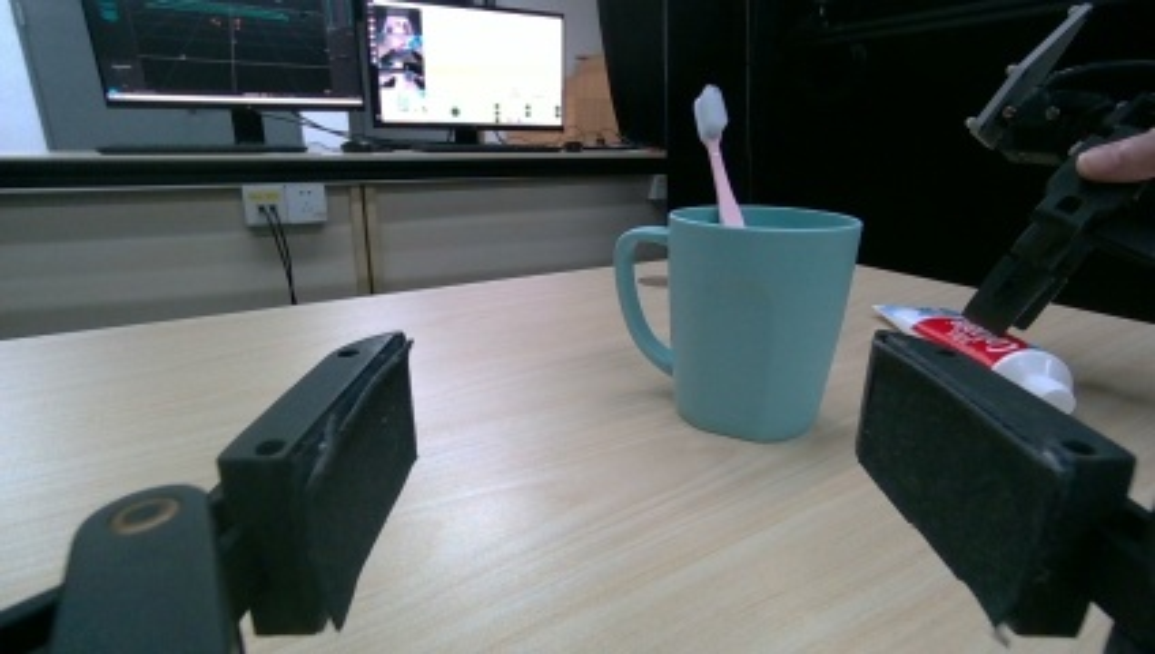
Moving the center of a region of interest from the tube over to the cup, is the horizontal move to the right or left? left
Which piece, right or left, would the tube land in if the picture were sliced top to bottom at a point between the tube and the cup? right
